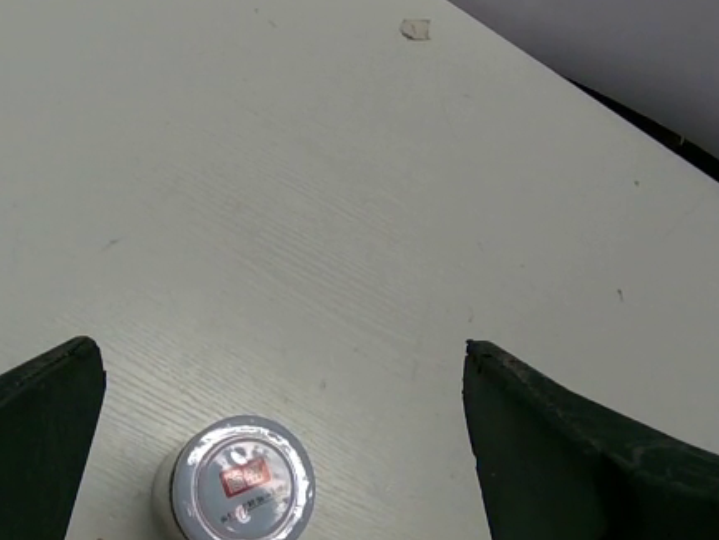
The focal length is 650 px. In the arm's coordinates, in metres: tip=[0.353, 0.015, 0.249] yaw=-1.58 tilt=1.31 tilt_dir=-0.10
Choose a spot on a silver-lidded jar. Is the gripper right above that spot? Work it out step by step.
Silver-lidded jar: at (236, 490)
Where the gripper would land: (145, 472)
Gap right in the picture ≈ 0.027 m
Gap up in the picture ≈ -0.017 m
Picture right, in the arm's axes = (cos(yaw), sin(yaw)) = (cos(-1.58), sin(-1.58)) = (-0.009, -1.000)
Picture up, in the arm's axes = (-sin(yaw), cos(yaw)) = (1.000, -0.009)
Move = gap right · picture right + gap up · picture up = 0.027 · (-0.009, -1.000) + (-0.017) · (1.000, -0.009) = (-0.017, -0.027) m
New position = tip + move = (0.353, 0.015) + (-0.017, -0.027) = (0.336, -0.012) m
Length of the move = √((-0.017)² + (-0.027)²) = 0.032 m
Lined up (within 0.02 m)? 0.032 ≥ 0.02, so no
